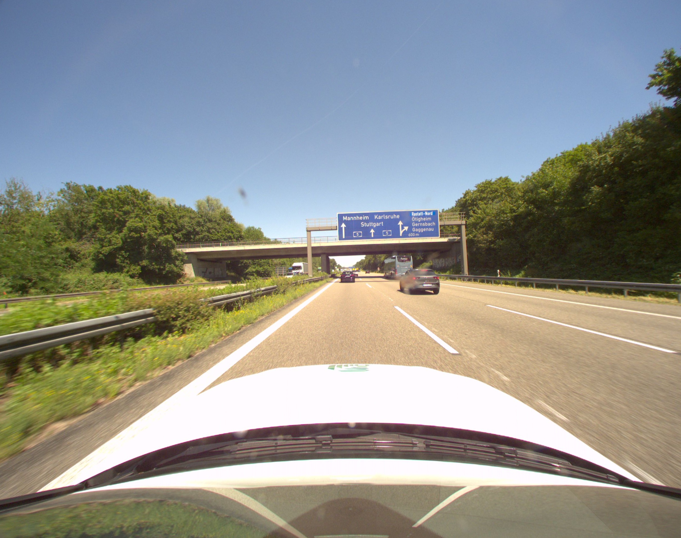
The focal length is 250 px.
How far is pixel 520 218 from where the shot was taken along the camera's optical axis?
85.1ft

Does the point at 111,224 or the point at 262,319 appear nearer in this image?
the point at 262,319

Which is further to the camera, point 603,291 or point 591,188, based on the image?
point 591,188

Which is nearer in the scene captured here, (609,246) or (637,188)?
(637,188)

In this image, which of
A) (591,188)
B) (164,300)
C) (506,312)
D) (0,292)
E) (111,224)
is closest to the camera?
(164,300)

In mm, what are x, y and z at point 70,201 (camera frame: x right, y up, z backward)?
(-45821, 10837, -42419)

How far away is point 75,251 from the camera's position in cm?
3966

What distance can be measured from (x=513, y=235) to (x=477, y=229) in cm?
632

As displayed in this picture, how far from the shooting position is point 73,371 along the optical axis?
3026 mm

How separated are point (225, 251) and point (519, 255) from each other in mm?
45721

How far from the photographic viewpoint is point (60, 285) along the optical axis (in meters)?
25.7

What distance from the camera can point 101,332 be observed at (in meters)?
4.47

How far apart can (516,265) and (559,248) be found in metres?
5.09

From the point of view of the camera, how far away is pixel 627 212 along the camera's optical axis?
15.3 metres

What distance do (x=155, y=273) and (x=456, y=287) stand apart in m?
45.0

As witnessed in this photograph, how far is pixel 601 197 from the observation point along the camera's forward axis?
1639cm

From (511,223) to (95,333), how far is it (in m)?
32.0

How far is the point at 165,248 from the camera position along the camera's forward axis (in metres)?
41.0

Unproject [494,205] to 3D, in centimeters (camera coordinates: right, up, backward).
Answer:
(1977, 819, -3387)

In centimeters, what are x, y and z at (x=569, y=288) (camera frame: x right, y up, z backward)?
(1540, -140, -1746)

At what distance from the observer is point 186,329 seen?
6.58 m

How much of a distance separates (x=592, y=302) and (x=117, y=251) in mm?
53790

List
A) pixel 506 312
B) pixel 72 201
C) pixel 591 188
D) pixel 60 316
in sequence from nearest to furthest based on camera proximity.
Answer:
pixel 60 316 < pixel 506 312 < pixel 591 188 < pixel 72 201
